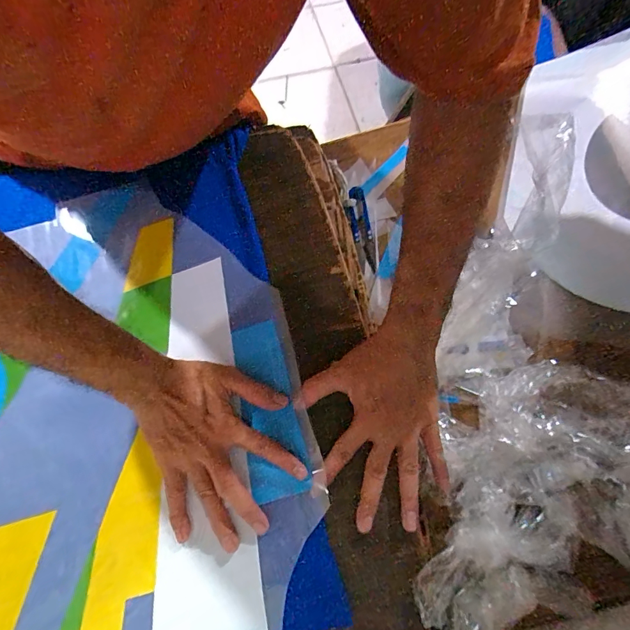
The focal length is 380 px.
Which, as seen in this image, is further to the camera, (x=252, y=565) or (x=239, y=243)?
(x=239, y=243)

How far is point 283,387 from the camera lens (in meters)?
0.398

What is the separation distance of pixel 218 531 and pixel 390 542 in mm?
159

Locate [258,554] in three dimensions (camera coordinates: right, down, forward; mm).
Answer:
(-53, 224, 360)

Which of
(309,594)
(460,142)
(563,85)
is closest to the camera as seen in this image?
(460,142)

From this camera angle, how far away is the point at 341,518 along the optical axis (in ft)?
1.181

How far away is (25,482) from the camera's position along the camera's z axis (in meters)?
0.400

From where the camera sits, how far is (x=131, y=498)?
37.7 centimetres

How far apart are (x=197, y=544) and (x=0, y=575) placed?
19.3cm

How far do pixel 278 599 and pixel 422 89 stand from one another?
46.0cm

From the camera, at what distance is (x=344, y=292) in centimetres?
44.5

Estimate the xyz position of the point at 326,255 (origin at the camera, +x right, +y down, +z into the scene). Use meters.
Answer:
(0.014, -0.072, 0.462)

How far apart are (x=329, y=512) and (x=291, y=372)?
0.137m

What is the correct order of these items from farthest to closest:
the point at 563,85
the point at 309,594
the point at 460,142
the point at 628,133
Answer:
the point at 563,85 > the point at 628,133 > the point at 309,594 > the point at 460,142

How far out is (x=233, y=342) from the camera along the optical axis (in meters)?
0.424

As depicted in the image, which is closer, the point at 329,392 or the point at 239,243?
the point at 329,392

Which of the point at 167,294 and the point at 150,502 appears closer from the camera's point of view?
the point at 150,502

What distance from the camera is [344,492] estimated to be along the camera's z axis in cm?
36.5

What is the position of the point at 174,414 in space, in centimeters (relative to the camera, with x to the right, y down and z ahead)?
(-13.2, 9.3, 36.2)

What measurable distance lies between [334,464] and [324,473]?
12 mm

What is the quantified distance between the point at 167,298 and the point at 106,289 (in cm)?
8.0

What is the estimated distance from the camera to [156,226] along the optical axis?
461mm

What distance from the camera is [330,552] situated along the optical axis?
35.3 centimetres
